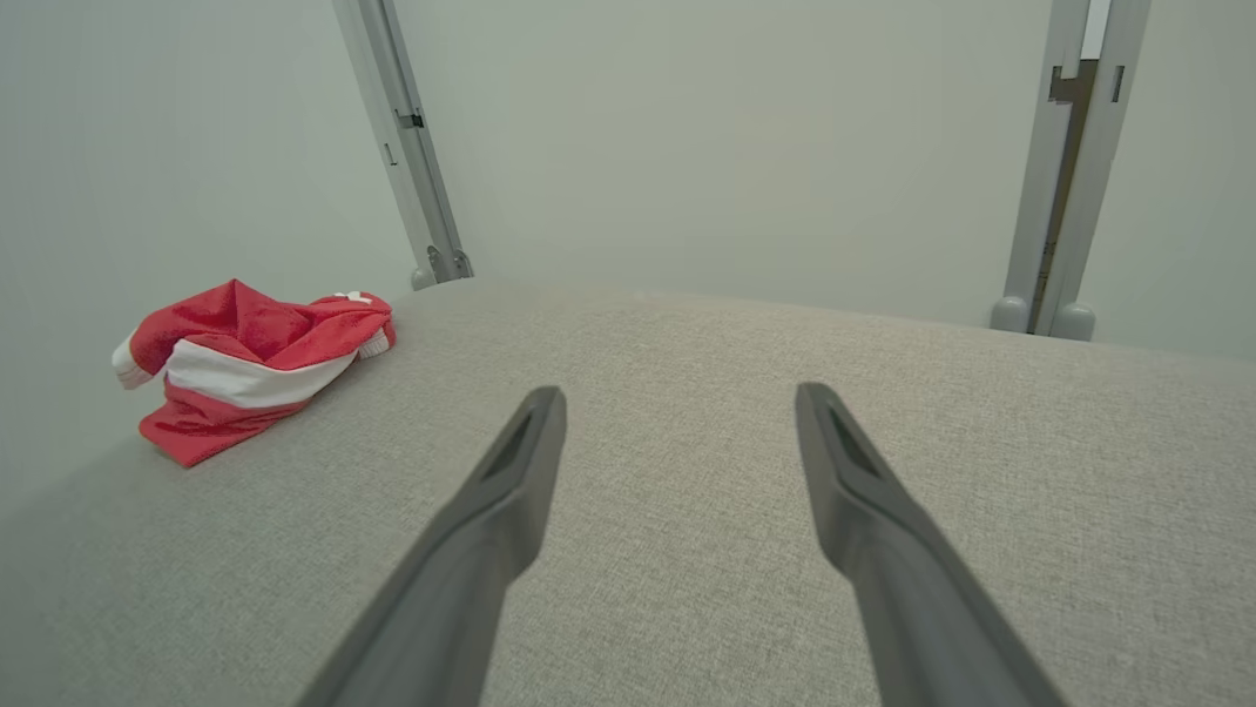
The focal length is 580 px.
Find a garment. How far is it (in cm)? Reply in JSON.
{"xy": [244, 349], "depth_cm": 37.9}
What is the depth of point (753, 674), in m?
0.20
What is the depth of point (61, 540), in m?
0.34
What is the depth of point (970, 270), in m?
0.73
